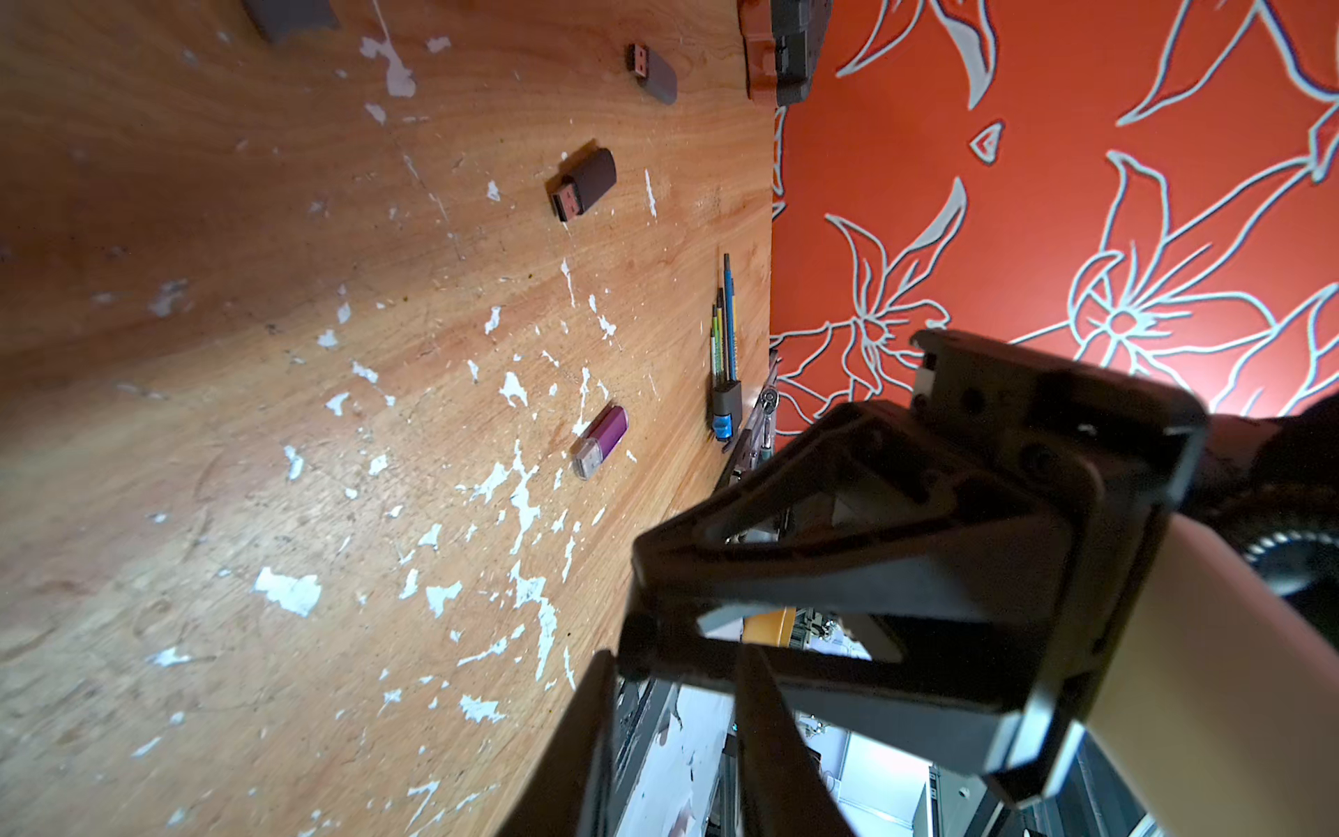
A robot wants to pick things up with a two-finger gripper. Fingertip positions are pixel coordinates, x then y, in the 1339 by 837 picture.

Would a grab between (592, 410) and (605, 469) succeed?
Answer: Yes

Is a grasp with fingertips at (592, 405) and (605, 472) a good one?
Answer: Yes

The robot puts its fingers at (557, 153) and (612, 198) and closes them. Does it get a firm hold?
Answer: No

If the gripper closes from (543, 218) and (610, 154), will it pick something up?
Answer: Yes

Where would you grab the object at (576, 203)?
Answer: [[566, 137], [592, 227]]

